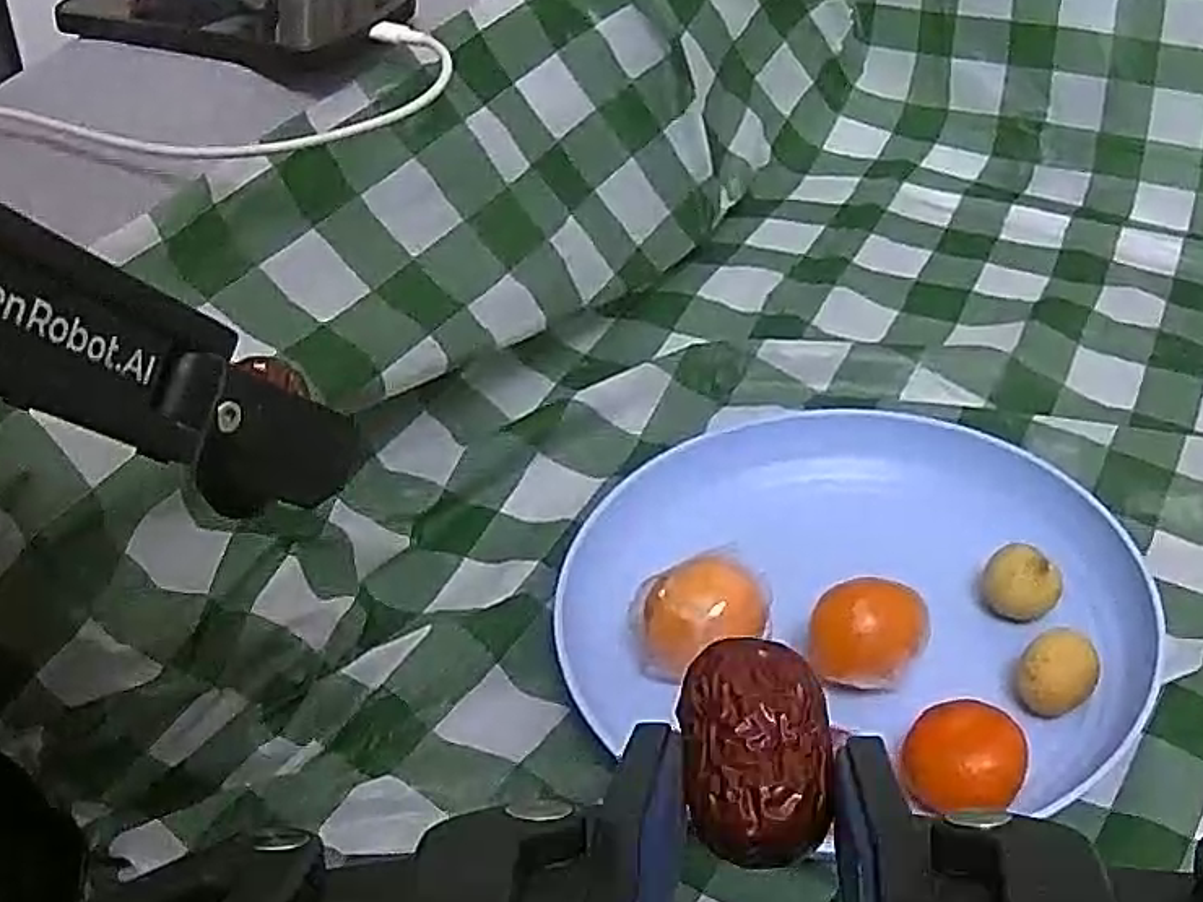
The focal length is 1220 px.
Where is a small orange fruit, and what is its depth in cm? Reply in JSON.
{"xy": [867, 631], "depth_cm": 38.1}
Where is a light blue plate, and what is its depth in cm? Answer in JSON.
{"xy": [821, 498], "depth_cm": 45.7}
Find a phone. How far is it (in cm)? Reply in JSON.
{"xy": [252, 13], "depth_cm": 44.5}
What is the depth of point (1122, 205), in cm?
65.0
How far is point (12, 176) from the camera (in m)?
0.365
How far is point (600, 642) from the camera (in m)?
0.396
